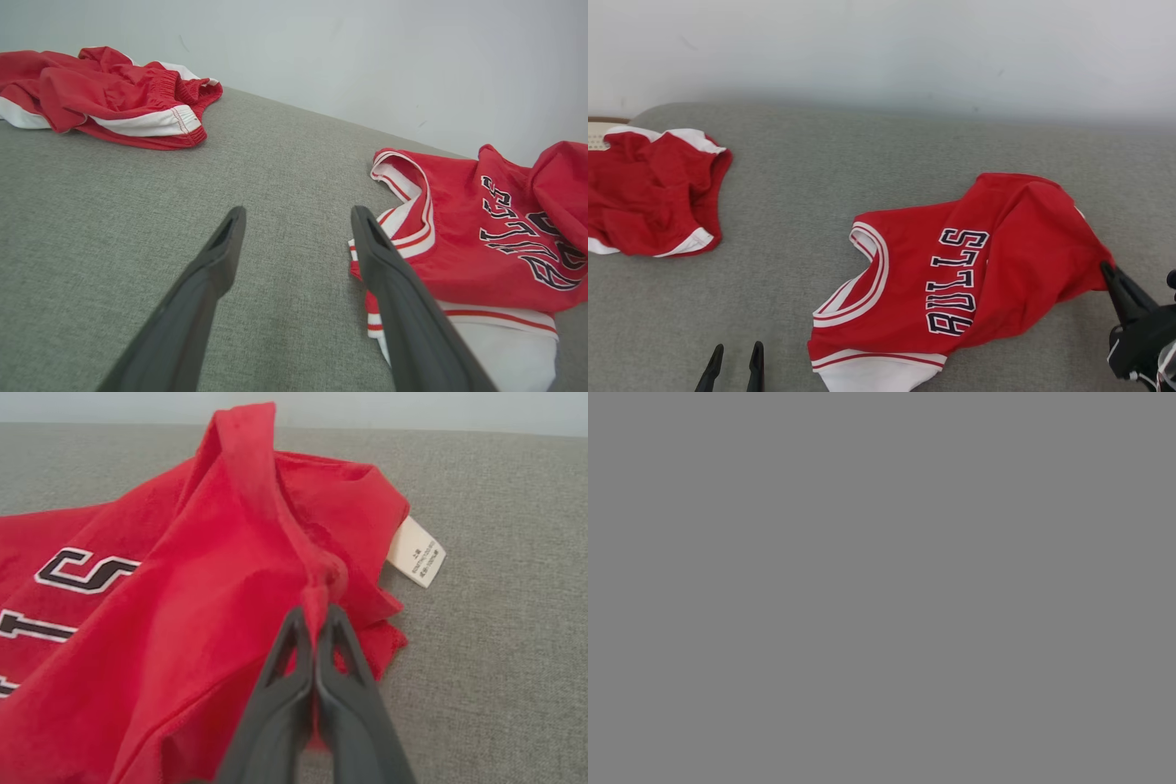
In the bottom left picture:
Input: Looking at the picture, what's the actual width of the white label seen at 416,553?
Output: around 3.0 cm
